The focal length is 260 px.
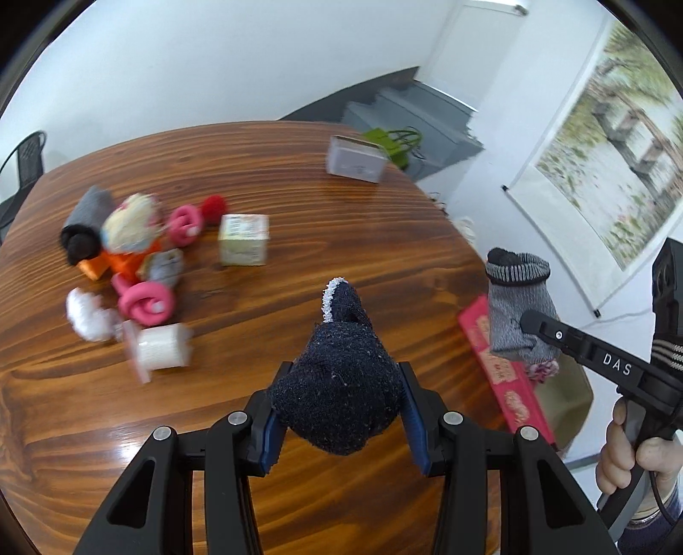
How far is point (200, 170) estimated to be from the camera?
384 mm

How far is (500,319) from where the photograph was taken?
0.604 feet

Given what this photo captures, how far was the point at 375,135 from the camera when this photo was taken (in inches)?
46.61

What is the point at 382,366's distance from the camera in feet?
0.304

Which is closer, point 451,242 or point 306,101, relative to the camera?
point 451,242

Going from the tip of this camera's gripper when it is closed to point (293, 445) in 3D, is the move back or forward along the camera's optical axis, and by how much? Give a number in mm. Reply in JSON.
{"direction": "forward", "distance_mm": 73}

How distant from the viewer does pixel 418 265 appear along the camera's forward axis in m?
0.384

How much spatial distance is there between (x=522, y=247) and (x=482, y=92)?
0.975 metres

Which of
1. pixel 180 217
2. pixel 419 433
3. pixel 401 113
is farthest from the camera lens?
pixel 401 113

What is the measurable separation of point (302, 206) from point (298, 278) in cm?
14.5

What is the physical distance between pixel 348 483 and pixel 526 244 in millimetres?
1310

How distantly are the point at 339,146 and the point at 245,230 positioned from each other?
0.288 m

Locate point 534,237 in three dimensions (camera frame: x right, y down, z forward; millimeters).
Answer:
(909, -302, 1006)

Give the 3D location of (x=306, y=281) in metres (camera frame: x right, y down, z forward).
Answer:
(-0.047, -0.022, 0.309)

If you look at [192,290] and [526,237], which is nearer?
[192,290]

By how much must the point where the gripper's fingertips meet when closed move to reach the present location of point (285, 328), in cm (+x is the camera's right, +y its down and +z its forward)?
(-6.3, -0.5, 13.6)

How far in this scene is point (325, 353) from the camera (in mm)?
88

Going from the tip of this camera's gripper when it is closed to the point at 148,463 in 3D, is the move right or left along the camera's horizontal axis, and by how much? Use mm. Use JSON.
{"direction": "left", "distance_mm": 57}

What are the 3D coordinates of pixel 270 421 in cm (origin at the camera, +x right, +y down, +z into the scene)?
(-2.5, 4.0, 7.7)

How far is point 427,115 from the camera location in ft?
4.056

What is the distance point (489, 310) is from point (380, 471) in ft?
0.575

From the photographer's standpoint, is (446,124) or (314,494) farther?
(446,124)

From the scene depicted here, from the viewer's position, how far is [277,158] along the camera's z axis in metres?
0.463

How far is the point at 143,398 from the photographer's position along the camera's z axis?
0.179 meters

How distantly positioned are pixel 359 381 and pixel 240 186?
0.408 meters

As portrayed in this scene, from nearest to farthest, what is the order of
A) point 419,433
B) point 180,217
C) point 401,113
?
point 419,433, point 180,217, point 401,113

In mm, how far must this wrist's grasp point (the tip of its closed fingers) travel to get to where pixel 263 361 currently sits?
138
